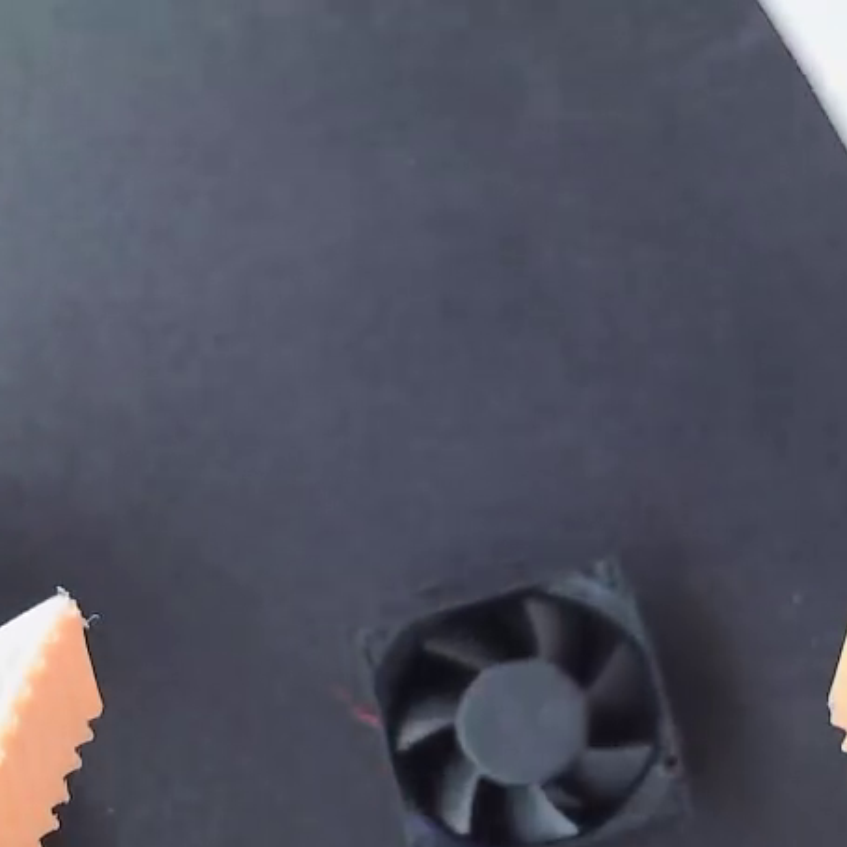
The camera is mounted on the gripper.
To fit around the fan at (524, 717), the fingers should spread 0.090 meters.
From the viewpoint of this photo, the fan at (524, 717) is 0.327 meters away.
